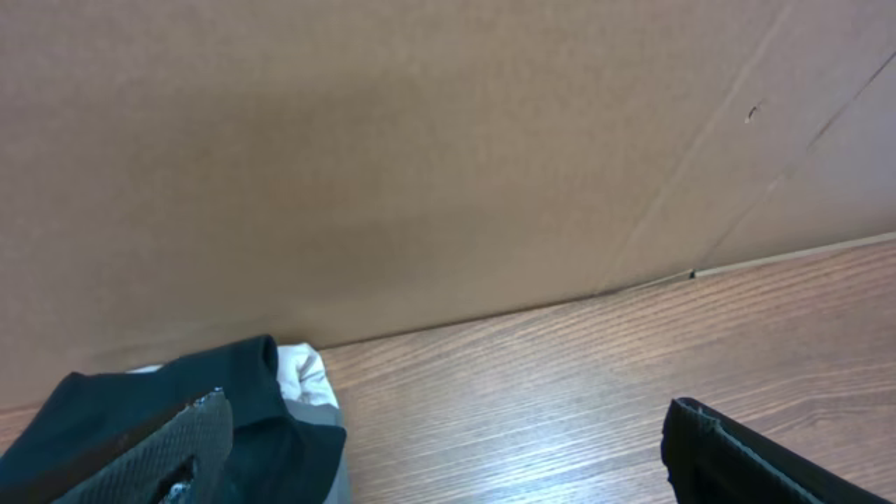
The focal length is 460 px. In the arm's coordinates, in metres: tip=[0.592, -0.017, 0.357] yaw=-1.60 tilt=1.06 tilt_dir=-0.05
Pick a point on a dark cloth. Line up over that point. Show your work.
Dark cloth: at (284, 457)
Going straight down, the gripper lands: below the image
Error right in the image ≈ -0.096 m
Error up in the image ≈ 0.028 m
Image right, in the arm's axes = (cos(yaw), sin(yaw)) = (cos(-1.60), sin(-1.60)) = (-0.029, -1.000)
Image up, in the arm's axes = (-sin(yaw), cos(yaw)) = (1.000, -0.029)
Move = error right × image right + error up × image up = -0.096 × (-0.029, -1.000) + 0.028 × (1.000, -0.029) = (0.031, 0.095) m
New position = tip + move = (0.592, -0.017) + (0.031, 0.095) = (0.623, 0.078) m
Distance to move = √(0.031² + 0.095²) = 0.100 m
Lined up to begin with (within 0.02 m)? 0.100 ≥ 0.02, so no
